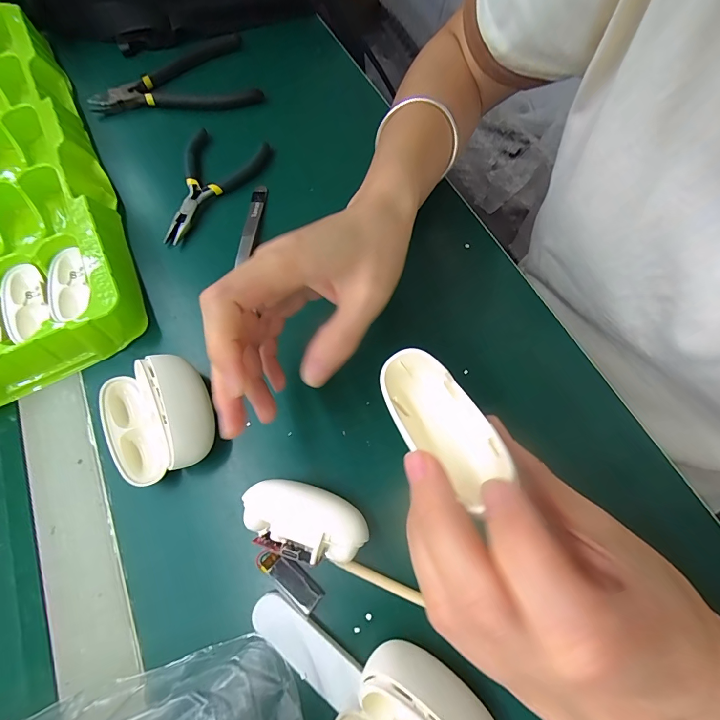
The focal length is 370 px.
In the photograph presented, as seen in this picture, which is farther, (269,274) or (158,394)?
(158,394)

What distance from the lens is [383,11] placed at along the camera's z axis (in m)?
1.570

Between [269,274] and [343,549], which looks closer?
[269,274]

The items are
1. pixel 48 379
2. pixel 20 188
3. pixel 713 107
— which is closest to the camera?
pixel 713 107

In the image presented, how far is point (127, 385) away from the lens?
0.226 meters

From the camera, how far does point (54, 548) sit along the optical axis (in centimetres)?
20.6

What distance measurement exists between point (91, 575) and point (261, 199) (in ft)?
0.894

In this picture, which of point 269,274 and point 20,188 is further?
point 20,188

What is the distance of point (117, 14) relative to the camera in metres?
0.382

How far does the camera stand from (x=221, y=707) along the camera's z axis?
151mm

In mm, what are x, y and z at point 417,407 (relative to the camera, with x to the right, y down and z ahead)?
(25, 20, 160)

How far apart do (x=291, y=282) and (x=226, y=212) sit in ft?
0.579

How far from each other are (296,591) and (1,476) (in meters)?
0.195

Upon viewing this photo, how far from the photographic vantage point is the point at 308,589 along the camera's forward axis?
0.189 metres

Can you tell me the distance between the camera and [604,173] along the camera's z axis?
0.192 m

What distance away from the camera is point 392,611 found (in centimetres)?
19.1

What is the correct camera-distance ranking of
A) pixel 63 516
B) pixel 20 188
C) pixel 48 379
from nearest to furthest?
pixel 63 516 < pixel 48 379 < pixel 20 188

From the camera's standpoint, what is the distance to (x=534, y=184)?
899 millimetres

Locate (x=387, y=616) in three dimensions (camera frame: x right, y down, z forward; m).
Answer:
(0.014, 0.130, 0.190)

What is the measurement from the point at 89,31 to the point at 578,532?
2.019 feet

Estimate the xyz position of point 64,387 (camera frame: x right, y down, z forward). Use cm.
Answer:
(-19.0, 1.8, 24.0)

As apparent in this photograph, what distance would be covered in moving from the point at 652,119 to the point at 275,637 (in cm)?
29.8
